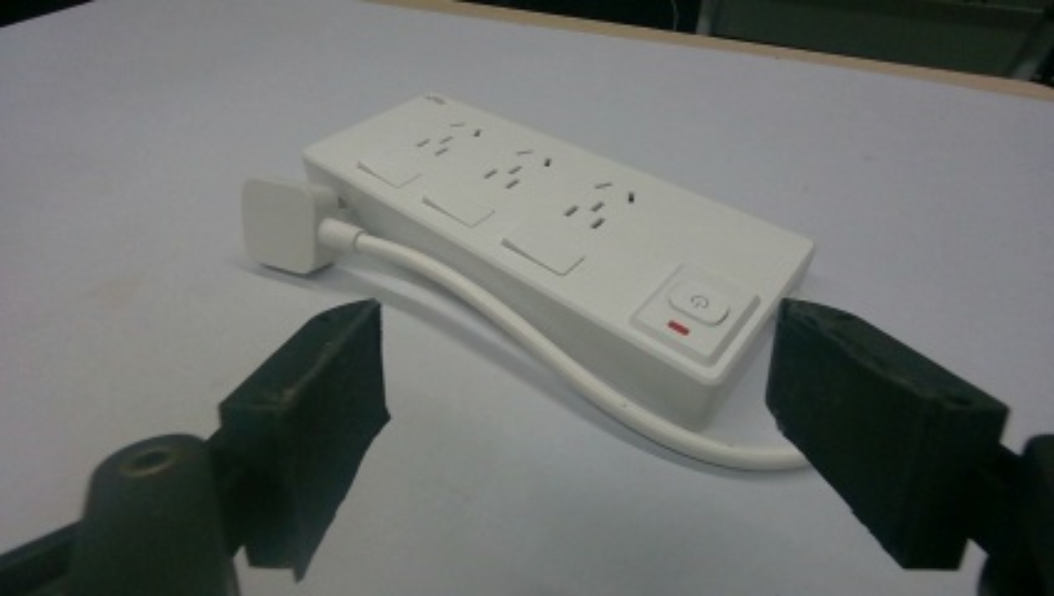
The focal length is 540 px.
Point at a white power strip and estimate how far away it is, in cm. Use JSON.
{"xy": [645, 274], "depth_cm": 18.9}
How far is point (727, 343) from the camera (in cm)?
16.6
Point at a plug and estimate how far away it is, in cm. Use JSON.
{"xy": [287, 207], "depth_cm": 21.4}
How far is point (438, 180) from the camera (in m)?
0.235
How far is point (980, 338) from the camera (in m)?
0.202
